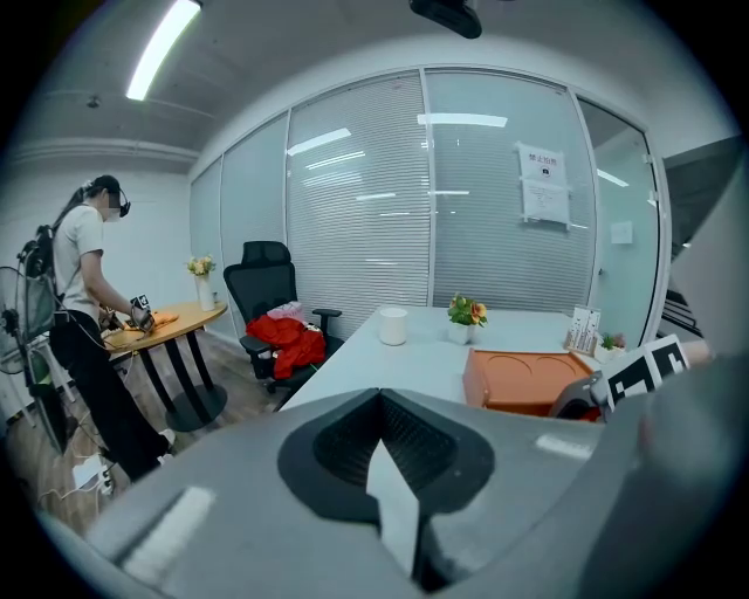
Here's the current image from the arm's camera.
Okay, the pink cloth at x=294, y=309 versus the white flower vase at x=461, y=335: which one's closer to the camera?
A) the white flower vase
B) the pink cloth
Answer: A
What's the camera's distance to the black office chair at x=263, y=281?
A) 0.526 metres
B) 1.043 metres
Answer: B
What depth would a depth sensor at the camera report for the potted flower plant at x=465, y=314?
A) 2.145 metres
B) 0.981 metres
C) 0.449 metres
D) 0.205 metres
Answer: C
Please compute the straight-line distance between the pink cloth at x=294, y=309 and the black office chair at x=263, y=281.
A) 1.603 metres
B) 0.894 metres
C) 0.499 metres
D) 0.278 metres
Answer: D
